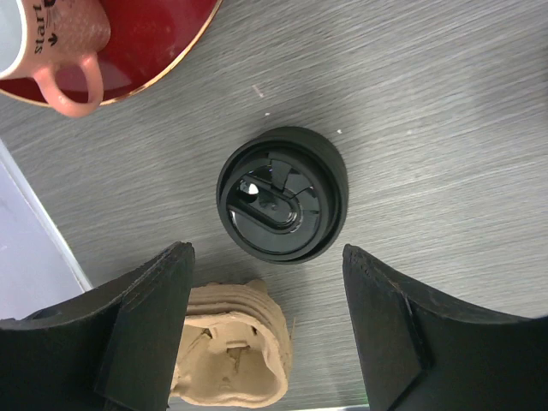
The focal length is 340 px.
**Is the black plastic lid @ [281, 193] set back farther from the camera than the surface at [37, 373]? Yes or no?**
Yes.

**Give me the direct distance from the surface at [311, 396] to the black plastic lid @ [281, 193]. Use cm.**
27.2 cm.

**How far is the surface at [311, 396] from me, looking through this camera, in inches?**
14.4 in.

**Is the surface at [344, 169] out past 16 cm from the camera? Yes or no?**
Yes.

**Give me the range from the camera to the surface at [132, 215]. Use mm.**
314 mm.

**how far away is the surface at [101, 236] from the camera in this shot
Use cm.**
33.0 cm.

